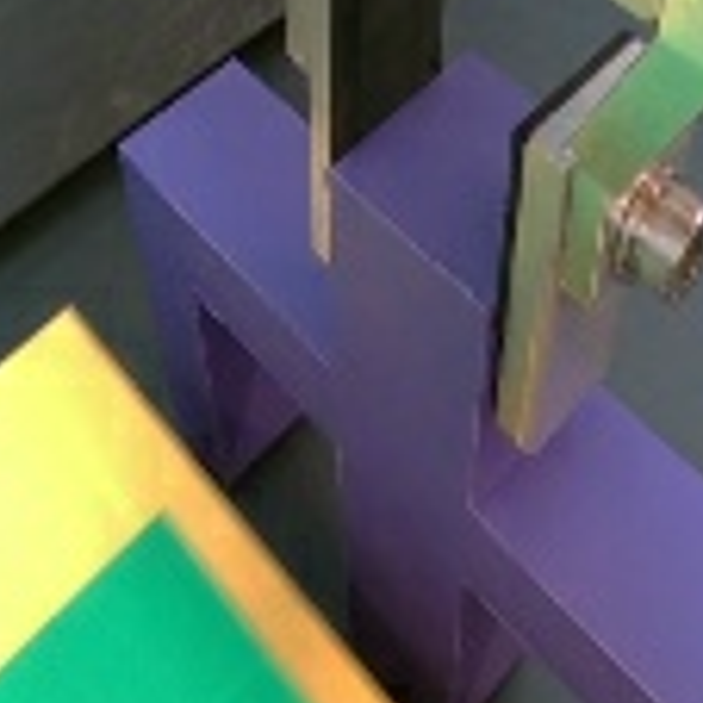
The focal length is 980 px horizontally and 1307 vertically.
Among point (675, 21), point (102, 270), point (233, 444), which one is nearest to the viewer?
point (675, 21)

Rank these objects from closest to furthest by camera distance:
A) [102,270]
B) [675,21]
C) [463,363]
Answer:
[675,21]
[463,363]
[102,270]

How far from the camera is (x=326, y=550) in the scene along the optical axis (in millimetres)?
236

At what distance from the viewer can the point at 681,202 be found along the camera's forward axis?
0.391ft

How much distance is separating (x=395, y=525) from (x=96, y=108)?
0.503 feet

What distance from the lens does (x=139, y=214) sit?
8.73 inches

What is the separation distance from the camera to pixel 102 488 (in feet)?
0.586

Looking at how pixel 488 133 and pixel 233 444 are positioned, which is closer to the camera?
pixel 488 133

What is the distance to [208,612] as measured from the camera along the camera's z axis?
0.135 meters

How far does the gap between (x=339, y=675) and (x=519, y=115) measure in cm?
7.5

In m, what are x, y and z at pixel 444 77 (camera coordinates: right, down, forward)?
(0.016, -0.034, 0.166)

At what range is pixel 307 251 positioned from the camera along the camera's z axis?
198 mm

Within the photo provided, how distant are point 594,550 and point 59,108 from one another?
192 millimetres

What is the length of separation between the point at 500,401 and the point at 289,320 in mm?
57

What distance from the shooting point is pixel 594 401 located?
0.177 meters

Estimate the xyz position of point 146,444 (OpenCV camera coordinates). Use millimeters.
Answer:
(-38, 13, 183)

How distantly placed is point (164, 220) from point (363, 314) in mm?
66

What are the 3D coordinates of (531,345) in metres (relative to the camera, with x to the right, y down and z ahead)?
(0.025, 0.000, 0.134)

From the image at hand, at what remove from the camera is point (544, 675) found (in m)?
0.217

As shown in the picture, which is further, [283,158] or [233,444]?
[233,444]

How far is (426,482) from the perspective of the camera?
17.2 centimetres

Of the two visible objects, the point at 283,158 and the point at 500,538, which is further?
the point at 283,158

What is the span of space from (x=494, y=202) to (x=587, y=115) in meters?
0.028
